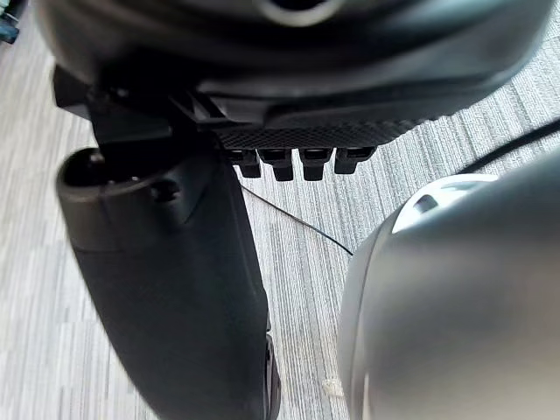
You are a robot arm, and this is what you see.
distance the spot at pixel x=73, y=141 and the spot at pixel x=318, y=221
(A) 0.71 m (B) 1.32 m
B
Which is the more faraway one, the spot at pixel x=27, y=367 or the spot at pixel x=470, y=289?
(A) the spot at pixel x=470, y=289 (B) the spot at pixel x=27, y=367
B
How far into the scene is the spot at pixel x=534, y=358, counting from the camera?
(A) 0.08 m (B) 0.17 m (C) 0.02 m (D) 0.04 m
A
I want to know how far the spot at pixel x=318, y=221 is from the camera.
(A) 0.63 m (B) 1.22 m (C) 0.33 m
A
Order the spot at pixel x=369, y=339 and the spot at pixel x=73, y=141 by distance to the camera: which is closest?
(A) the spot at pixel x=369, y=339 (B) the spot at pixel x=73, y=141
A
